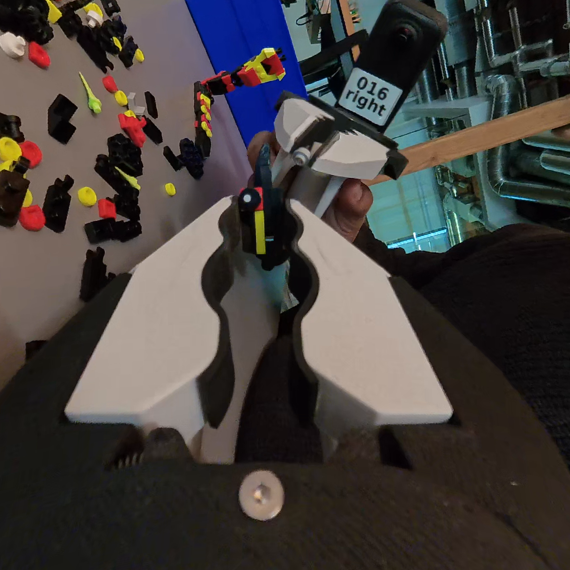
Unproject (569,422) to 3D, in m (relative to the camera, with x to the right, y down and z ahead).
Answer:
(0.140, 0.065, 0.204)

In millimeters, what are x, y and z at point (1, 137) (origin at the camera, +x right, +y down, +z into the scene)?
(-91, -48, 111)

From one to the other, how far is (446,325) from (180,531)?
6.3 cm

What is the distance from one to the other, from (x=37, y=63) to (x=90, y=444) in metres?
0.151

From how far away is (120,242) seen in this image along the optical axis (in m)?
0.167

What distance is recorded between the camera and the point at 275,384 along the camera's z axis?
0.963 feet

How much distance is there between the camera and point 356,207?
267 millimetres

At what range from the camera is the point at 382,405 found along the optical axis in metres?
0.070

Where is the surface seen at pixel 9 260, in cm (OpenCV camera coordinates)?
(-8.3, -0.8, 11.0)

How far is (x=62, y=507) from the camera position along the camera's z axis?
5.2cm

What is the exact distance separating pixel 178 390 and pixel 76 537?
0.024m

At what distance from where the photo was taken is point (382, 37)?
240 mm

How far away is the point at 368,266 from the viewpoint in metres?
0.099

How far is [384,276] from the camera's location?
97 mm

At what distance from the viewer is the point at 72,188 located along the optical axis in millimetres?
142
